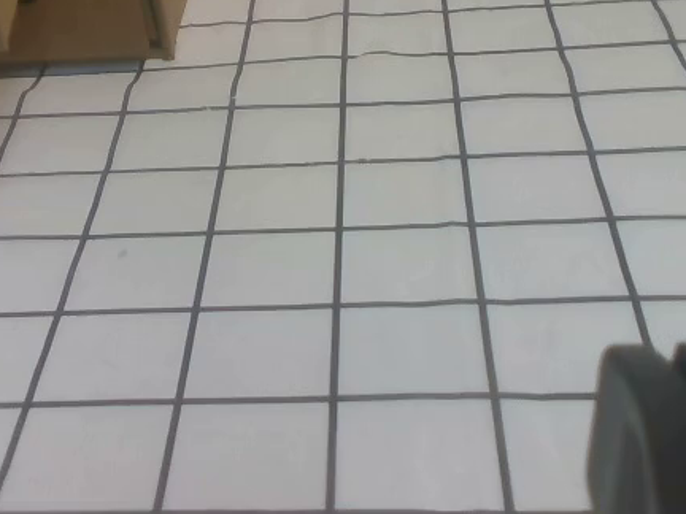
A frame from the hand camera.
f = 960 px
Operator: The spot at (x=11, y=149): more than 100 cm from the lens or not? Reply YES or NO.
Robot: NO
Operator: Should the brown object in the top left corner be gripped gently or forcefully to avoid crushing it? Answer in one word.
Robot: Gently
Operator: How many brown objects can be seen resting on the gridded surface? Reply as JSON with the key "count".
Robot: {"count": 1}
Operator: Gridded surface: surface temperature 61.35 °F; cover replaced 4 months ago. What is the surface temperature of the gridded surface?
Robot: 61.35 °F
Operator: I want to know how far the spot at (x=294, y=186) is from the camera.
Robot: 36.8 cm
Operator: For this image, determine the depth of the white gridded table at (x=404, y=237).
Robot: 34.2 cm
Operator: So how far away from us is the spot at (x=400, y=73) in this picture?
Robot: 42.1 cm
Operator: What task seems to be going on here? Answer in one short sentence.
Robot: The gripper is over a mostly empty gridded surface, but the photo doesn't show what the task is.
